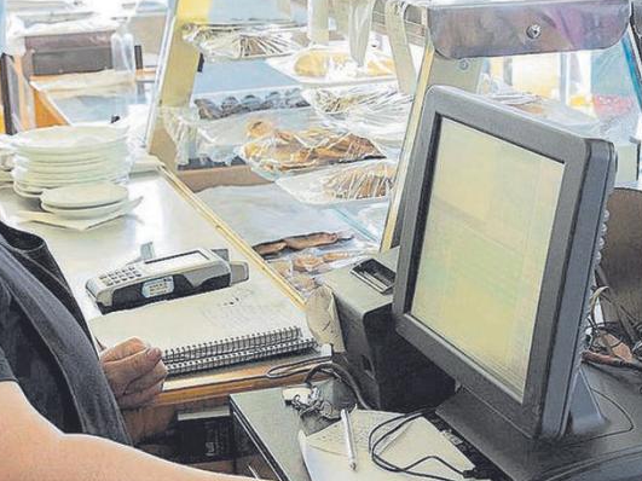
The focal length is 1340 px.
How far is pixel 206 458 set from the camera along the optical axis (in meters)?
1.97

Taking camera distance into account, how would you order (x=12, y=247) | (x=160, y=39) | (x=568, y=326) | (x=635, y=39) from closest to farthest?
(x=568, y=326)
(x=12, y=247)
(x=635, y=39)
(x=160, y=39)

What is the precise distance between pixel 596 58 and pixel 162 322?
84cm

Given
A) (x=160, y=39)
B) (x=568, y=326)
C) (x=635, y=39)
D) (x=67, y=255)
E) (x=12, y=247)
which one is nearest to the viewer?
(x=568, y=326)

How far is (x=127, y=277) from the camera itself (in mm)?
2250

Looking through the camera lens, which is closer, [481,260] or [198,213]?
[481,260]

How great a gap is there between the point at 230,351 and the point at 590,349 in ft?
1.94

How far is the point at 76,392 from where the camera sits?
1422mm

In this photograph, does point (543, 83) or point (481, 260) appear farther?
point (543, 83)

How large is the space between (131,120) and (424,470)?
8.08ft

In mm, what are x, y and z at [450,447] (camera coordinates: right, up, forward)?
(139, -223, 1436)

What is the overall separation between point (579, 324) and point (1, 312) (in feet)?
1.81

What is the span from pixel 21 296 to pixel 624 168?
121 centimetres

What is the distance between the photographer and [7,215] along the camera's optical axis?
294 centimetres

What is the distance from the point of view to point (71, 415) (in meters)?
1.40

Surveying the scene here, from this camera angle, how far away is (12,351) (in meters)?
1.35

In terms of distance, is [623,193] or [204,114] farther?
[204,114]

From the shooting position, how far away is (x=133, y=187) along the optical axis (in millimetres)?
3128

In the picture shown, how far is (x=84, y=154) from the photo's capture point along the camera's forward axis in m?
2.98

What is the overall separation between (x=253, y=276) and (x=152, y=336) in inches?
14.0

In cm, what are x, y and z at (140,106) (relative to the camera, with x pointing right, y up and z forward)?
(-51, 38, 394)

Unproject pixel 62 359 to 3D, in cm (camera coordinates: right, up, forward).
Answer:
(-26, -12, 140)

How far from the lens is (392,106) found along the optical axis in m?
2.65
